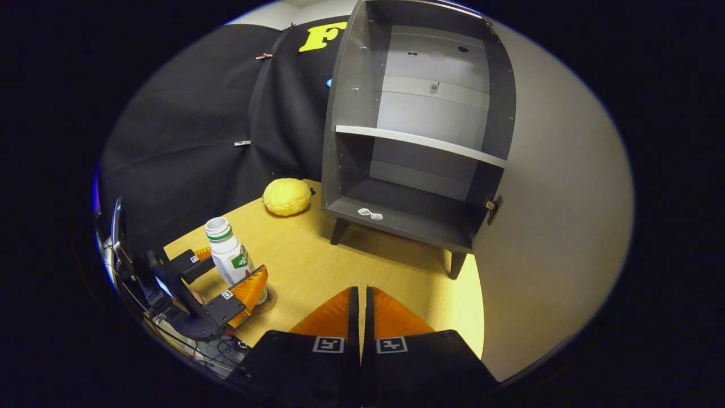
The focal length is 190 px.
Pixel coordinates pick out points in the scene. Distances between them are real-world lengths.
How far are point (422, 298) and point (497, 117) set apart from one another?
483 mm

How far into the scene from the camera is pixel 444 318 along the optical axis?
0.867 ft

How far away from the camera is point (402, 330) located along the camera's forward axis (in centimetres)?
7.4

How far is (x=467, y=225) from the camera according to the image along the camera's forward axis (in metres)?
0.357

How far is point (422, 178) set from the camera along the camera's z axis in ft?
1.617

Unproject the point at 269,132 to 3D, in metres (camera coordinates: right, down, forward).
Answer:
(-0.482, -0.436, 0.754)

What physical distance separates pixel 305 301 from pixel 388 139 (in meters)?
0.497

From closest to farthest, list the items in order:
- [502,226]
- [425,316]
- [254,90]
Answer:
[502,226] < [425,316] < [254,90]

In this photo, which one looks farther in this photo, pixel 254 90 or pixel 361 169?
pixel 254 90

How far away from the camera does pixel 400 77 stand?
1.313 feet

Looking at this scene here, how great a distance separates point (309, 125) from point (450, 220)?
2.311ft

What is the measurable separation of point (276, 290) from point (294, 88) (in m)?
0.917

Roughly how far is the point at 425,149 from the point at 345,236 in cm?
34.6

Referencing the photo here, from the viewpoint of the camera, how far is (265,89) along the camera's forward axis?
64.2cm

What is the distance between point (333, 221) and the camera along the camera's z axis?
516 millimetres

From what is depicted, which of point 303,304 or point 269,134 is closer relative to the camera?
point 303,304

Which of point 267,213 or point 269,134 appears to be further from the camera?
point 269,134

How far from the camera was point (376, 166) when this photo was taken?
20.61 inches

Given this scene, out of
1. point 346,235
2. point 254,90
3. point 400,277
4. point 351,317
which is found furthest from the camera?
point 254,90

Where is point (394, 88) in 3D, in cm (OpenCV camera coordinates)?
(9.0, -40.4, 42.2)

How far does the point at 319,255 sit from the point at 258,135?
79.1cm

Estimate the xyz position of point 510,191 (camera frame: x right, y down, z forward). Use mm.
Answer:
(205, -28, 192)

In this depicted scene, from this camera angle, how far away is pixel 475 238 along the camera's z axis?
0.285 m
